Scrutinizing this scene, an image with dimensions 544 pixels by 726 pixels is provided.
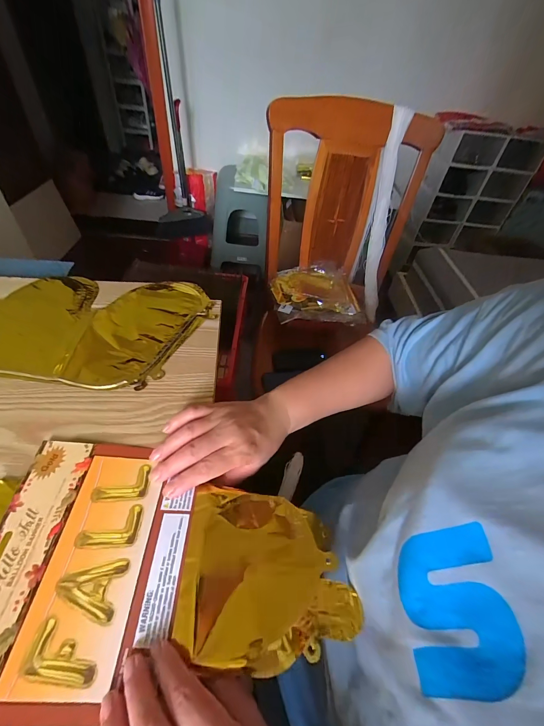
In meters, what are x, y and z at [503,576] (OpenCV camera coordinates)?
(0.127, 0.117, 0.168)

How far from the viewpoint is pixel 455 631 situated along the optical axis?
17.3 cm

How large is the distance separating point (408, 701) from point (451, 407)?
215 mm

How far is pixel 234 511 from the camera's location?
0.295 meters

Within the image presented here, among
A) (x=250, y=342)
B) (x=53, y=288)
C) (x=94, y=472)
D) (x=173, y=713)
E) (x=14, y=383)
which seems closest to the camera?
(x=173, y=713)

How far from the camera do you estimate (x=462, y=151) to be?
76.30 inches

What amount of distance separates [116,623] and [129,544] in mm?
53

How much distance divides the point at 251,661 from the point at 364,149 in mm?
1176

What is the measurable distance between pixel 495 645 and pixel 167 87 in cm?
182.0

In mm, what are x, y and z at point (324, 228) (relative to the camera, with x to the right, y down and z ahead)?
(173, -445, 1016)

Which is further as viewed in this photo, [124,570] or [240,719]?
[124,570]

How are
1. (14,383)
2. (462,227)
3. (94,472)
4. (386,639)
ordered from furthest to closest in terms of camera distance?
(462,227) > (14,383) > (94,472) > (386,639)

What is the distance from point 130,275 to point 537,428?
1040mm

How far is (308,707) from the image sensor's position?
0.267m

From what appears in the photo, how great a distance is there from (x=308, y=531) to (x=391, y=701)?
122 mm

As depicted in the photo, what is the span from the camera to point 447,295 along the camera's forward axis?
1694 millimetres

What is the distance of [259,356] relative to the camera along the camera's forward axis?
106.4 centimetres

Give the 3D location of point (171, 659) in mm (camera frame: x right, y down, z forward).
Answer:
(-69, 203, 210)

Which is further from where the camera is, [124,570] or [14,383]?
[14,383]

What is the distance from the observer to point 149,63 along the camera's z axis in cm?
125.9

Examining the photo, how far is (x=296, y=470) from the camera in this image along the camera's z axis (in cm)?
50.2

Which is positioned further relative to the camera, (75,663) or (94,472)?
(94,472)

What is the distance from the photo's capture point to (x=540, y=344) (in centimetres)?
21.6
